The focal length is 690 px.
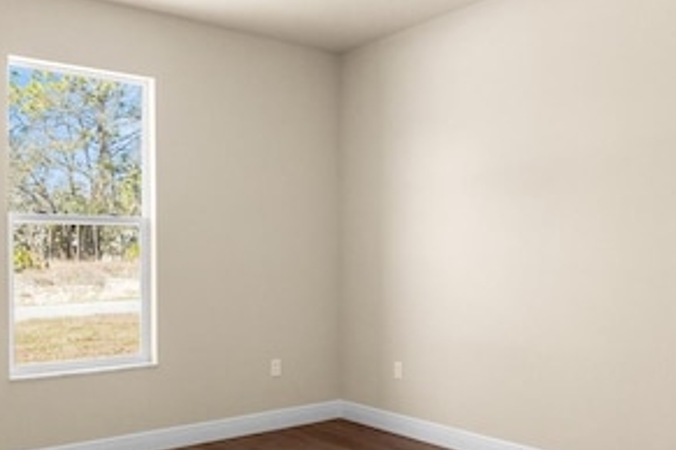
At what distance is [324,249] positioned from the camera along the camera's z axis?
5.47 m

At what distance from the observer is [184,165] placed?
4777mm

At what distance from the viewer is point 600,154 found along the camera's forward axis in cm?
373

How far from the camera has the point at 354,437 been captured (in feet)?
15.8

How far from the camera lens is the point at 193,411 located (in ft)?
15.4

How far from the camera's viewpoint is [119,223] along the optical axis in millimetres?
4525

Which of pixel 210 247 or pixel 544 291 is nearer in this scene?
pixel 544 291

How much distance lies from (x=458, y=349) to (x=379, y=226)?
45.9 inches

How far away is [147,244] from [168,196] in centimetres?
36

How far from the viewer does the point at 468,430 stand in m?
4.39

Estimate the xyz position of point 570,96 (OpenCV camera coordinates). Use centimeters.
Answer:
(132, -72, 388)

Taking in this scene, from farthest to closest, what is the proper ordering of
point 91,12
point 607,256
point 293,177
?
1. point 293,177
2. point 91,12
3. point 607,256

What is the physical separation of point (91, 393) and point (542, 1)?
3.61 metres

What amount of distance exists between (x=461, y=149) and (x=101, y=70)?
237cm

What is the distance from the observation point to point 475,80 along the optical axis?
14.7 feet

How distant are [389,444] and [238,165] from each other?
7.32 ft

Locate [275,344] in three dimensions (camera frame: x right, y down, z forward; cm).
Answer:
(-46, 90, 514)

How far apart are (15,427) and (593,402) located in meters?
3.28

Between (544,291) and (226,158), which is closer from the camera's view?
(544,291)

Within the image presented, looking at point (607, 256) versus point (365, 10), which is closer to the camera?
point (607, 256)

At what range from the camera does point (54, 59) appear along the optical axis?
4252 millimetres

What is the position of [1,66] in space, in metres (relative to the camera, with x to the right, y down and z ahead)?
(-1.94, -0.91, 4.06)

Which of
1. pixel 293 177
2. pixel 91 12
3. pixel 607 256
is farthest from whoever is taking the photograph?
pixel 293 177
